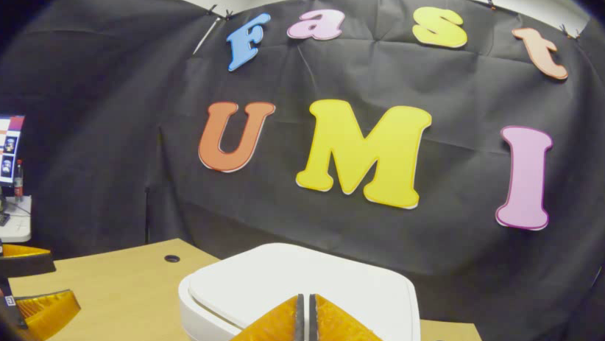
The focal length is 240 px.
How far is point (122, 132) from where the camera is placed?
0.76 metres

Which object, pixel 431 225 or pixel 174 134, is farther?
pixel 174 134

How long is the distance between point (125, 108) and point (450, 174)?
1183 mm

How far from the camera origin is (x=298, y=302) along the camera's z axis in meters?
0.12

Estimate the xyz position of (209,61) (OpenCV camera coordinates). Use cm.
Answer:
(-43.7, -59.1, 92.9)

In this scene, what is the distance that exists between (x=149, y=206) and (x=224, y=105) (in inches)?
23.90

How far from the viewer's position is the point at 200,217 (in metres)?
0.79

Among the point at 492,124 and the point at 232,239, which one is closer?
the point at 492,124

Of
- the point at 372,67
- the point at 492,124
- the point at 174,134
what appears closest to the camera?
the point at 492,124

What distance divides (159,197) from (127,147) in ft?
0.95

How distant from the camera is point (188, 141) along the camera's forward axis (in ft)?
2.81

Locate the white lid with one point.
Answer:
(294,276)

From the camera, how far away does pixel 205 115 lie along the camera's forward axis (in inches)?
33.82

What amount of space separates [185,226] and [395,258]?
0.76m

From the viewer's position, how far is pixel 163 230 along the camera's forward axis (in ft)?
2.80

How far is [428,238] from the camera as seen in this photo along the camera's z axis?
0.48 metres

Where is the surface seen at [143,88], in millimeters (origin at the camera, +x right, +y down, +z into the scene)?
(-702, -432, 799)

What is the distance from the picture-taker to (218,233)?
0.75m
